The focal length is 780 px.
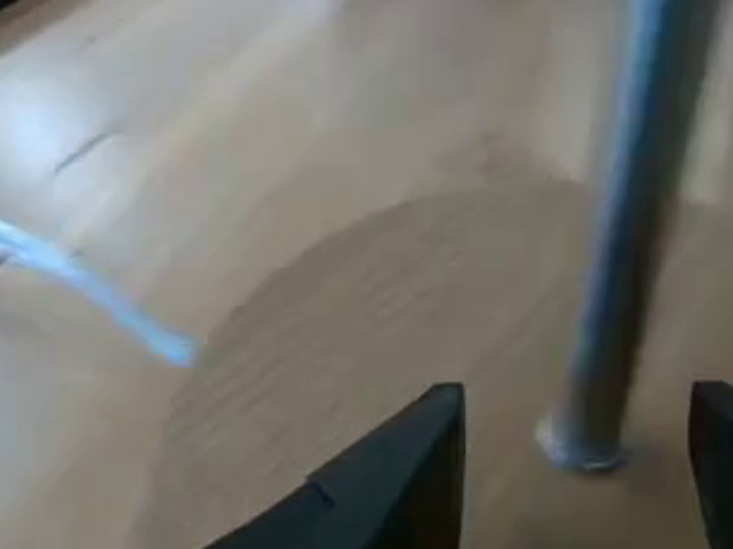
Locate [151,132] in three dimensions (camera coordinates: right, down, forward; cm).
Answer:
(-6.4, -4.4, 25.6)

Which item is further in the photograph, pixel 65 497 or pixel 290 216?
pixel 290 216

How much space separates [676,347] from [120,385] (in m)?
0.125

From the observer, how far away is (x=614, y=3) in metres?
0.318

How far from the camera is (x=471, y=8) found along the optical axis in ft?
1.042

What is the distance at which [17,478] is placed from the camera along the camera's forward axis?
16.3 centimetres

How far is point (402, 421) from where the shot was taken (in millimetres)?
91

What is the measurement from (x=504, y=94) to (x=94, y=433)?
169 mm

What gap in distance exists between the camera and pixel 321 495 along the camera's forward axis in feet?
0.237

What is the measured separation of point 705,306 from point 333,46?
17.5cm

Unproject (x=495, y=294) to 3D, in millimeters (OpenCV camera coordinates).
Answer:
(32, 5, 191)

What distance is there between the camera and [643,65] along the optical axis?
0.304 ft

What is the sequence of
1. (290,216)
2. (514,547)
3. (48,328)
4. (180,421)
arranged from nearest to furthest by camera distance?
1. (514,547)
2. (180,421)
3. (48,328)
4. (290,216)

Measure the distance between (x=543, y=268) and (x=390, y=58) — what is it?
0.124 m

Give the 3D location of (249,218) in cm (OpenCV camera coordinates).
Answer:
(-3.0, -1.5, 22.1)

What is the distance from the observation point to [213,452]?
0.534ft

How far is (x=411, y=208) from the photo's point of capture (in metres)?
0.220

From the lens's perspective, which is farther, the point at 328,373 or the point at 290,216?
the point at 290,216

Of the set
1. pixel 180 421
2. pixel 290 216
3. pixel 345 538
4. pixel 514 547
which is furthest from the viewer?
pixel 290 216

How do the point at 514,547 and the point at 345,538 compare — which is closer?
the point at 345,538

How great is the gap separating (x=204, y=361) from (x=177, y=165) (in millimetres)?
81

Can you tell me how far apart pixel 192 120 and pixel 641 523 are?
0.611 ft

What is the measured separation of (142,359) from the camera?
184 mm
